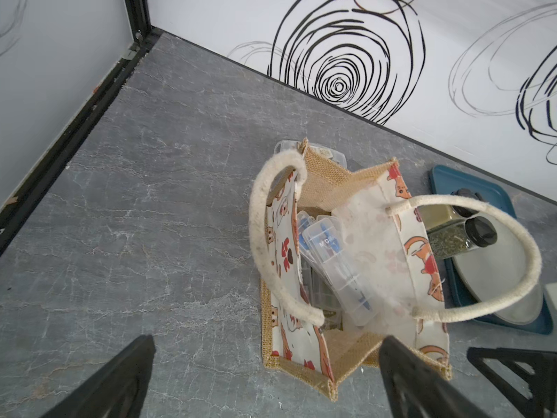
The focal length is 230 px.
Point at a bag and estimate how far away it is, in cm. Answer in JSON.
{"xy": [365, 196], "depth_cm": 32.5}
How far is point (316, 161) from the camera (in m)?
0.26
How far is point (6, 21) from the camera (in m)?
0.27
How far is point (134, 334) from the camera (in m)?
0.27
